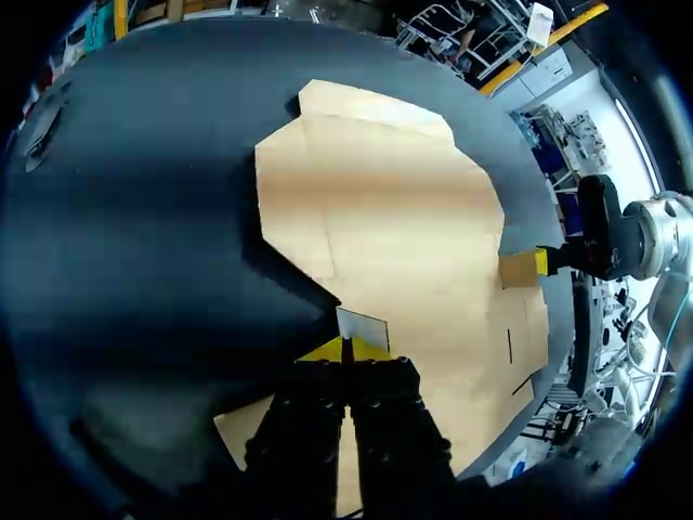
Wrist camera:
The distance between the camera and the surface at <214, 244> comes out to 0.111 meters.
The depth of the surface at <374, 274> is 0.144 meters.
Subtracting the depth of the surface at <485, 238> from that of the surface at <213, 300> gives -0.103 meters.
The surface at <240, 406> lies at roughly 0.094 meters from the camera.
